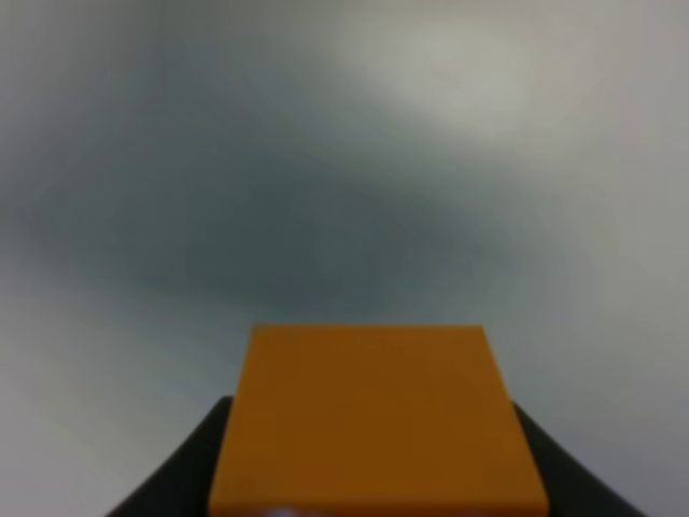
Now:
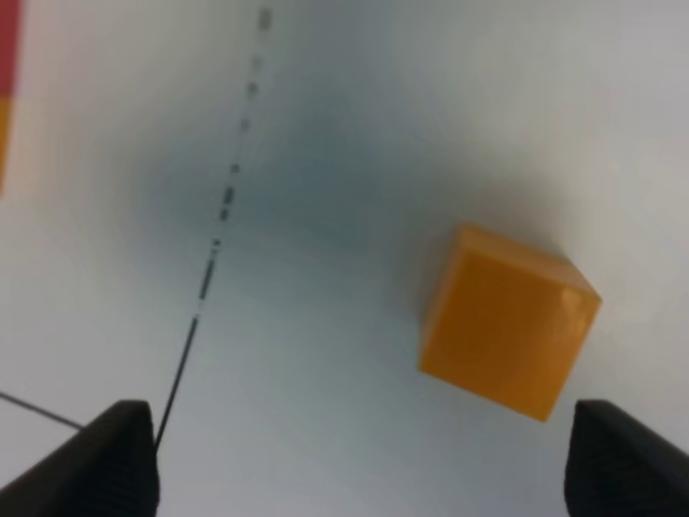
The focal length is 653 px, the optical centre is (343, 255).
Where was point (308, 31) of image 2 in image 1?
out of view
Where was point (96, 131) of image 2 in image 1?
out of view
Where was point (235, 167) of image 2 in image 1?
out of view
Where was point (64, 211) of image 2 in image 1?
out of view
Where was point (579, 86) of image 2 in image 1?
out of view
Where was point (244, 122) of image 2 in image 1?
out of view
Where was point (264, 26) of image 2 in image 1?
out of view
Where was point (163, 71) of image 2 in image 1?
out of view
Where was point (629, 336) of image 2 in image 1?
[574, 18]
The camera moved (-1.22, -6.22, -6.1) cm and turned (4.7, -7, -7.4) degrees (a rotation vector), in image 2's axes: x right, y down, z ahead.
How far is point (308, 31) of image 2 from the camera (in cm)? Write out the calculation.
In image 1: out of view, so can't triangulate
Depth by eye ~ 20.5 cm
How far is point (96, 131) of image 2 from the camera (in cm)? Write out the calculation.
In image 1: out of view, so can't triangulate
Depth by eye ~ 23.3 cm
